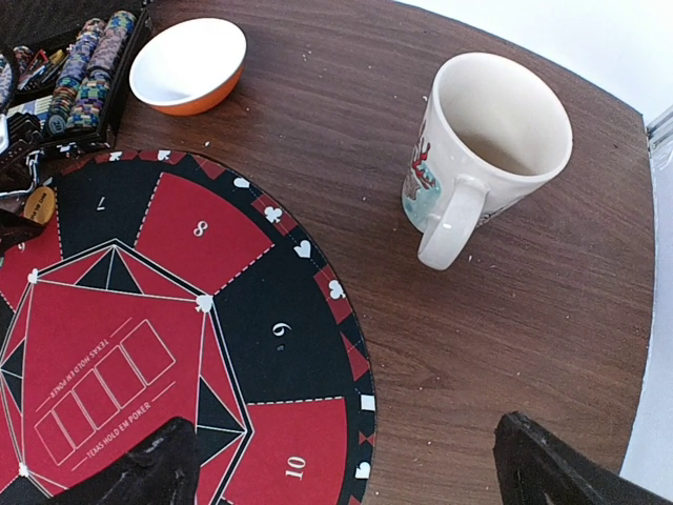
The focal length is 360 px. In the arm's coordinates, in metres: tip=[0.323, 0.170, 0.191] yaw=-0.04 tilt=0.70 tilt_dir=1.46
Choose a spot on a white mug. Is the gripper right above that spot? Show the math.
White mug: at (496, 132)
Where the gripper would land: (332, 385)
Error right in the picture ≈ 0.124 m
Error up in the picture ≈ 0.180 m
Picture right, in the arm's axes = (cos(yaw), sin(yaw)) = (cos(-0.04), sin(-0.04)) = (0.999, -0.040)
Picture up, in the arm's axes = (-sin(yaw), cos(yaw)) = (0.040, 0.999)
Move = error right × picture right + error up × picture up = 0.124 × (0.999, -0.040) + 0.180 × (0.040, 0.999) = (0.131, 0.175) m
Goal = tip + move = (0.323, 0.170) + (0.131, 0.175) = (0.454, 0.345) m
Length of the move = √(0.131² + 0.175²) = 0.219 m
Lined up (within 0.02 m)? 0.219 ≥ 0.02, so no
